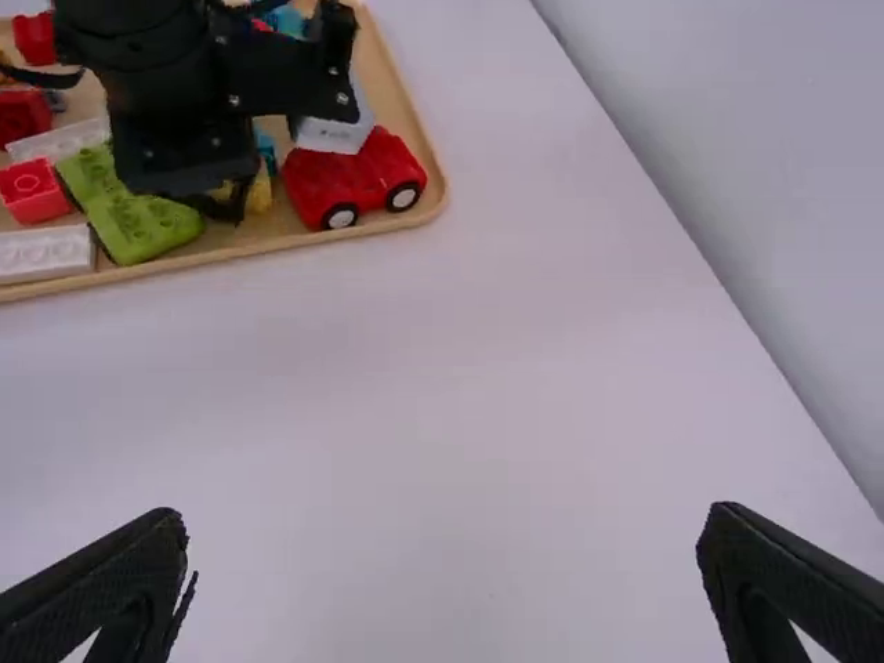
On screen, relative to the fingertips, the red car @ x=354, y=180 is higher.
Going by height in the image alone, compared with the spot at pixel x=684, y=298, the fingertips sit lower.
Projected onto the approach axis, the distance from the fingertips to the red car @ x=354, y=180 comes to 12 inches.
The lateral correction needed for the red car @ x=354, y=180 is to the left.
